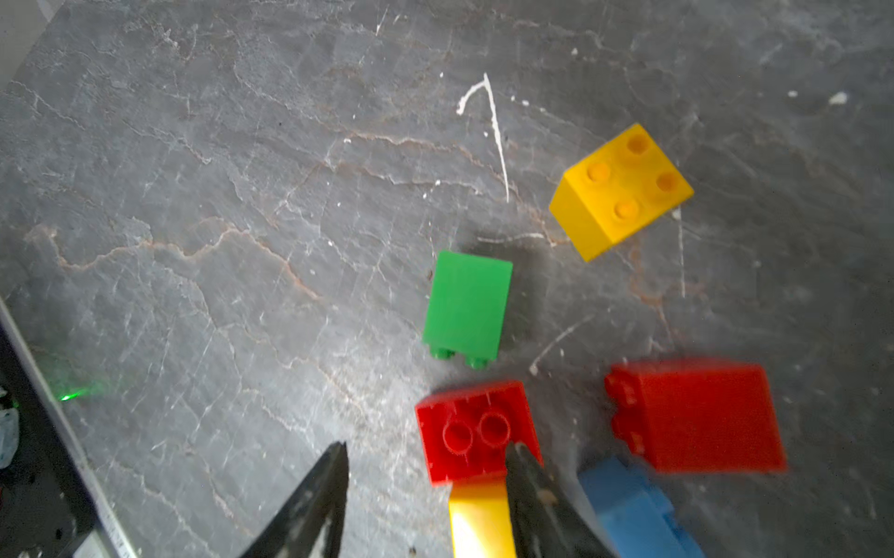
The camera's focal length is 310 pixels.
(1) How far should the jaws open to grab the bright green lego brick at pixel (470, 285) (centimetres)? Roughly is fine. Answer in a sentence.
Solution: The true width of the bright green lego brick at pixel (470, 285) is 3 cm.
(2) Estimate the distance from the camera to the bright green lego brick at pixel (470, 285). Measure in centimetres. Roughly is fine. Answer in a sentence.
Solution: From the viewpoint of this photo, the bright green lego brick at pixel (470, 285) is 13 cm away.
